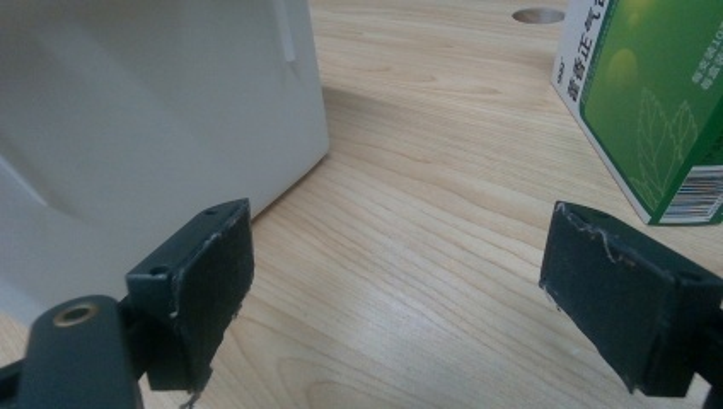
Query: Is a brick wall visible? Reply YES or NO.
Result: NO
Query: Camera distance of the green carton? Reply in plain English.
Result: Approximately 15.6 cm.
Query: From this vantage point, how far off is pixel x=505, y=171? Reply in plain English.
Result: Around 19.9 cm.
